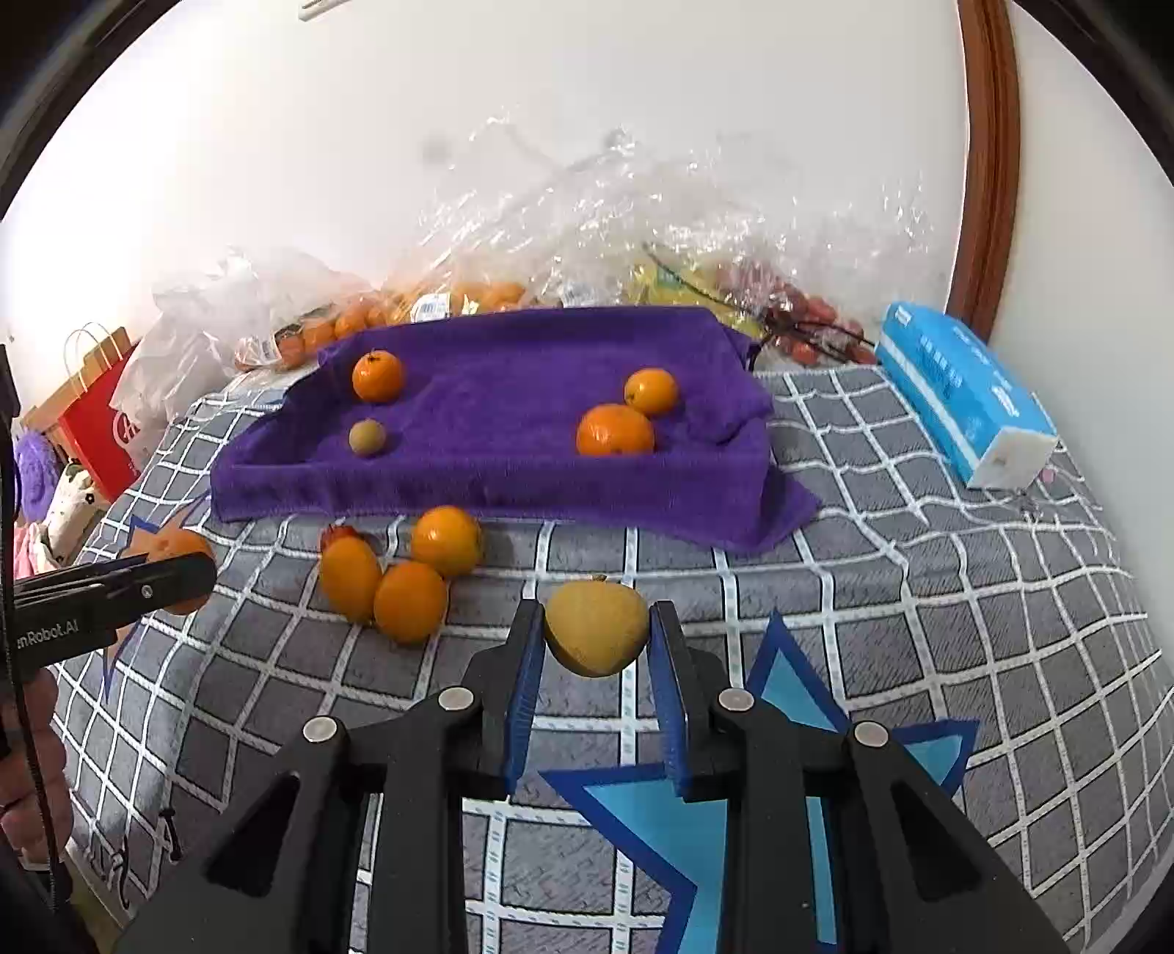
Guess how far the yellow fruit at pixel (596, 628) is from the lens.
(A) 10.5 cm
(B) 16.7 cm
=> (A)
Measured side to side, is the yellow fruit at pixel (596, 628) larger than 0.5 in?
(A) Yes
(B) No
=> (A)
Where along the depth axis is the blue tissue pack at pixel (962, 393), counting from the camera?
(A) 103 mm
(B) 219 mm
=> (B)
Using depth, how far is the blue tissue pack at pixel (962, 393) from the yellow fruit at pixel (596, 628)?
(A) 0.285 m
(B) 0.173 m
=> (A)
